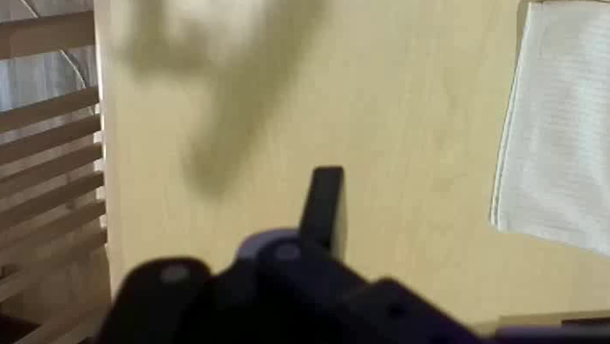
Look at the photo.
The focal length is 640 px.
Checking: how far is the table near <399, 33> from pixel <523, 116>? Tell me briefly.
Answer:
My estimate is 0.131 meters.
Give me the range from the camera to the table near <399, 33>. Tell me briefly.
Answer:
About 0.549 meters.
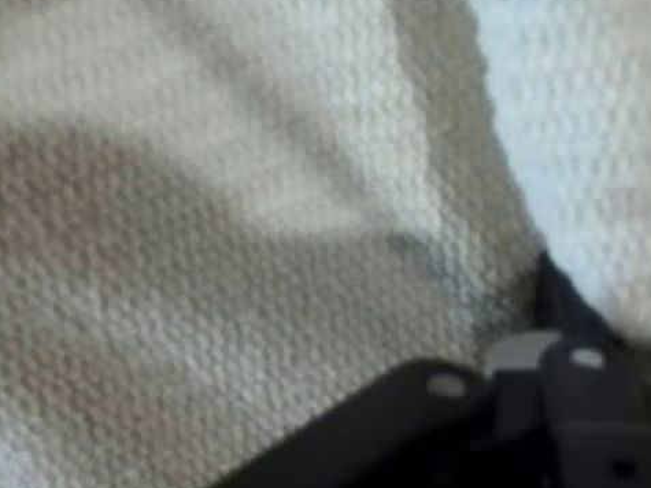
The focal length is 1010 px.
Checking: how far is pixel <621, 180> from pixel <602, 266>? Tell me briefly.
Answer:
My estimate is 0.013 meters.
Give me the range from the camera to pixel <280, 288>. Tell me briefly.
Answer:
About 0.154 meters.
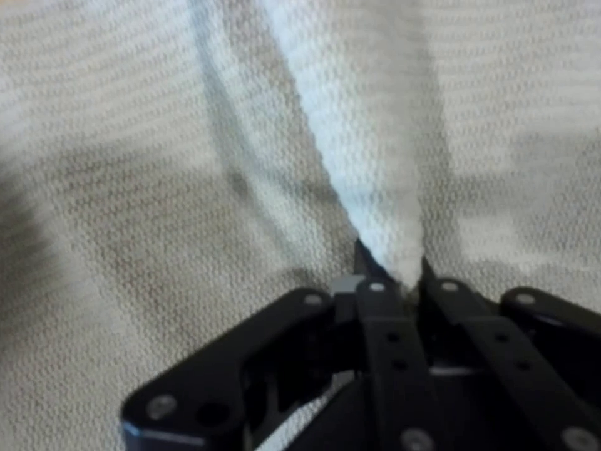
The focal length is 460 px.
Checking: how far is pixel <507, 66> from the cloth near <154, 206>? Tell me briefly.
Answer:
My estimate is 0.134 meters.
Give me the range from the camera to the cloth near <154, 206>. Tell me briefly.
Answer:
About 0.159 meters.
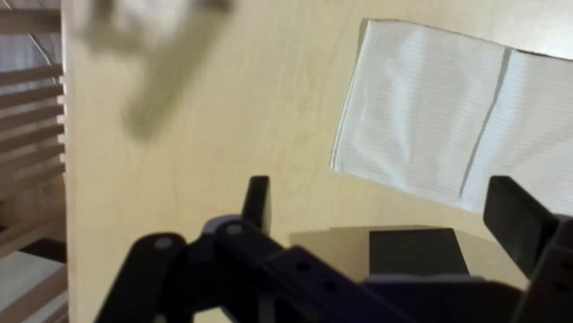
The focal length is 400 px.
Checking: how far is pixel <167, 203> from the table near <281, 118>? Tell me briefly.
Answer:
My estimate is 0.247 meters.
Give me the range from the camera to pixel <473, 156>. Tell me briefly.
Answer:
About 0.508 meters.
